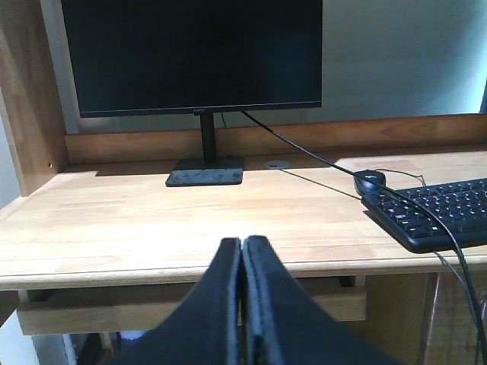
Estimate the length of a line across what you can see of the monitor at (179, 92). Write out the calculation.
Physical size ≈ 52.8 cm
Edge pixels: (76, 92), (321, 92)
Apparent size = 321 − 76 = 245 px
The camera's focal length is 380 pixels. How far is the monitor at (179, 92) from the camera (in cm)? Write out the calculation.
Depth = focal length × physical size / apparent size = 380 × 52.8 / 245 = 81.9 cm
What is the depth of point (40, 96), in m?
0.89
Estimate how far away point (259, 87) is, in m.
0.82
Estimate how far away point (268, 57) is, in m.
0.80
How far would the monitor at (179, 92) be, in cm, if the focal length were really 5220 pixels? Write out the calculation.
Depth = focal length × physical size / apparent size = 5220 × 52.8 / 245 = 1125.0 cm
